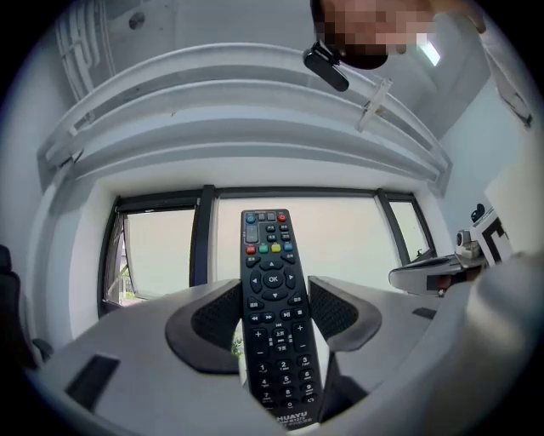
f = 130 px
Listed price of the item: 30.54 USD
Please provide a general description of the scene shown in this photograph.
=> The photograph is a wide-angle view of an indoor room with pale walls, overhead pipes or beams, and a row of dark-framed windows. In the foreground, two dark gripper pads are positioned on either side of a black remote control. Part of a person, whose face is pixelated, is visible at the top.
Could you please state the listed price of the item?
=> The listed price of the item is 30.54 USD.
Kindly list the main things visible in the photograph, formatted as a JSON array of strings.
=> ["remote control", "gripper jaws", "windows", "overhead pipes or beams", "walls", "ceiling light", "person"]
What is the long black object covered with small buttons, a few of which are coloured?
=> A remote control.
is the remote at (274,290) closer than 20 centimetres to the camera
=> Yes
